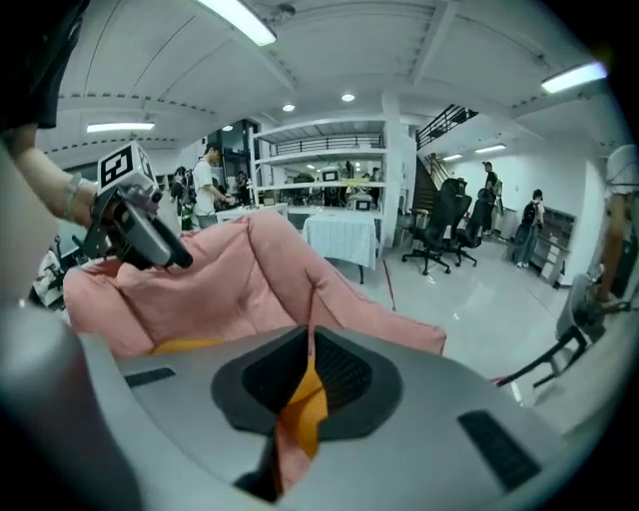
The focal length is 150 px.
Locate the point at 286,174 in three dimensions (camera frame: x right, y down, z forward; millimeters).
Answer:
(-443, -1393, 2412)

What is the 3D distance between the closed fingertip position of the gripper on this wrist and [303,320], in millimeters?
400

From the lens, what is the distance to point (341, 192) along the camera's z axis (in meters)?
2.336

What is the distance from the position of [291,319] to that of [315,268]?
0.185m

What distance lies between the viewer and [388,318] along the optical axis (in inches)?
14.16

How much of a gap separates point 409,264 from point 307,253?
6.111ft

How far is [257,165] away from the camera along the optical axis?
204.1cm

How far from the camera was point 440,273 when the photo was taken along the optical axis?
1542 mm

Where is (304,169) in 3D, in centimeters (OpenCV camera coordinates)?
(-12.9, -144.4, 234.7)

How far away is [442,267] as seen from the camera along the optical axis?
1.654 meters

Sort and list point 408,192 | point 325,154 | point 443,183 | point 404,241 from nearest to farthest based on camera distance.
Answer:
point 443,183 < point 325,154 < point 404,241 < point 408,192

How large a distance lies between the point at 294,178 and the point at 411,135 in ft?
15.811

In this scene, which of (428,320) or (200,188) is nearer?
(428,320)

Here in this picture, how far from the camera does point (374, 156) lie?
1.711m

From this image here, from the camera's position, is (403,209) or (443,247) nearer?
(443,247)

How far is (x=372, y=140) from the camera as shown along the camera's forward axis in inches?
73.89

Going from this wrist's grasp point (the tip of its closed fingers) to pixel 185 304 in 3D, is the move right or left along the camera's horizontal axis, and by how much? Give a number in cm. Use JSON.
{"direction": "left", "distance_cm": 29.4}

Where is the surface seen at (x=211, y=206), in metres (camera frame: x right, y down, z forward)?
(-1.224, -0.592, 1.597)

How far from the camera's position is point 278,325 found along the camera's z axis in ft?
1.403

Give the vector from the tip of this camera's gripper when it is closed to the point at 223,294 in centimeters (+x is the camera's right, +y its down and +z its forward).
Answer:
(-23.0, 5.5, 25.7)

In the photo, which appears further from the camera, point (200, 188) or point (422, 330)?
point (200, 188)

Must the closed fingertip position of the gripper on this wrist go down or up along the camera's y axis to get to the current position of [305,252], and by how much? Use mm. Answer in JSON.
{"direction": "up", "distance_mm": 61}

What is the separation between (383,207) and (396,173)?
0.521 metres

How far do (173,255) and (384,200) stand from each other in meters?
2.329

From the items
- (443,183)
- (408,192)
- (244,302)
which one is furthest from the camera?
(408,192)

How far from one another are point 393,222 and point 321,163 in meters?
1.460

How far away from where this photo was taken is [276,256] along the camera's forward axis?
1.521 feet
